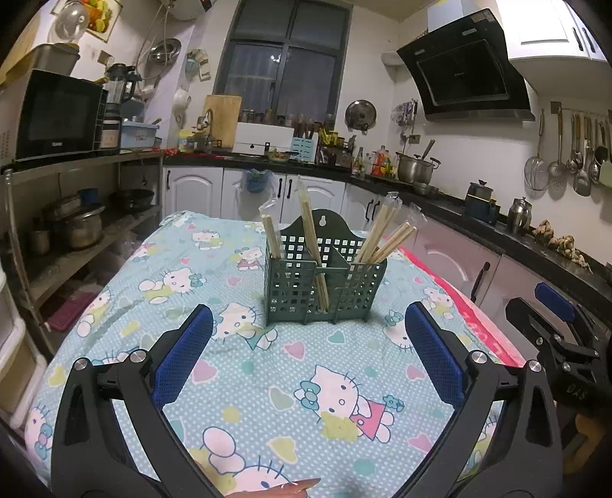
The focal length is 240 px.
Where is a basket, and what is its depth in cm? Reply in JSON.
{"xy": [290, 293], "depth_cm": 32.7}
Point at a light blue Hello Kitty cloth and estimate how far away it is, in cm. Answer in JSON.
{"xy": [340, 403], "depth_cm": 21.7}
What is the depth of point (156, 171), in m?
1.259
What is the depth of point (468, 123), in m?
1.079
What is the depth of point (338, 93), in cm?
183.0
